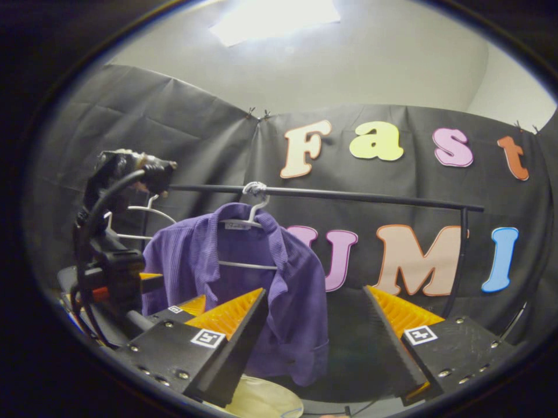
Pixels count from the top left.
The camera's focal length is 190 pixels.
Q1. What's the camera depth reading for the point at [309, 223] (centimetres)? Roughly is fine.
A1. Roughly 76 centimetres

Q2. How do the shirt located at [294, 296] and the point at [156, 226] compare, which is closer to the camera?
A2. The shirt located at [294, 296]

Q3. For this image, is the camera closer to the point at [360, 251] or not, when compared with the point at [251, 229]?
A3. No

